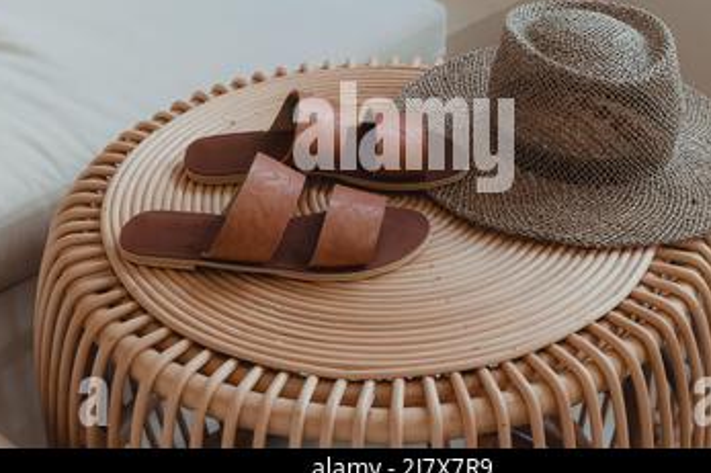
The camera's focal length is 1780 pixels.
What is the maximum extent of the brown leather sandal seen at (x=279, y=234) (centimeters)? Tip to tip, the brown leather sandal seen at (x=279, y=234) measures about 25.1 cm.
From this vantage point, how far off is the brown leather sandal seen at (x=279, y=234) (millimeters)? The brown leather sandal seen at (x=279, y=234) is at a depth of 1444 mm.
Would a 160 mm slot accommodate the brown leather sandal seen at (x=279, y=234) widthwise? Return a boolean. true
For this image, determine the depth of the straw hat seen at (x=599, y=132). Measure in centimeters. The straw hat seen at (x=599, y=132) is at a depth of 151.8 cm.
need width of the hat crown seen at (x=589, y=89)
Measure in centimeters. To fit around the hat crown seen at (x=589, y=89), the fingers should spread 17.2 cm.
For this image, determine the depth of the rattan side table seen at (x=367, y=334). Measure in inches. Measured from the camera, the rattan side table seen at (x=367, y=334) is 54.9 in away.
